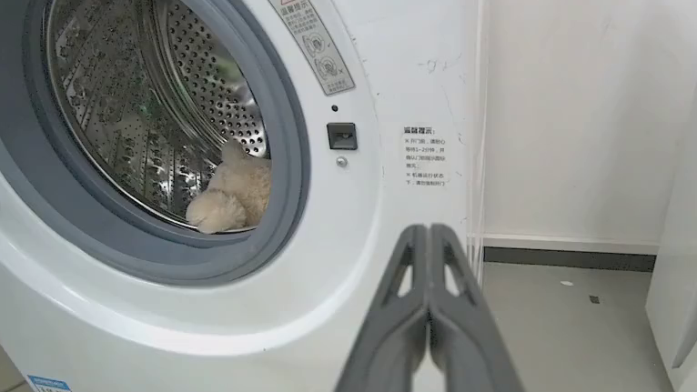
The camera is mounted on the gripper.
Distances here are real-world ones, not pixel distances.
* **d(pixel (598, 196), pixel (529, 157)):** 157 mm
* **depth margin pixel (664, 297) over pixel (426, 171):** 291 mm
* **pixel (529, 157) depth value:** 814 mm
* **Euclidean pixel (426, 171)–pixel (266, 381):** 324 mm
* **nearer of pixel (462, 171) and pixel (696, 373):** pixel (462, 171)
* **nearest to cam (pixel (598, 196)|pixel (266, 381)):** pixel (266, 381)
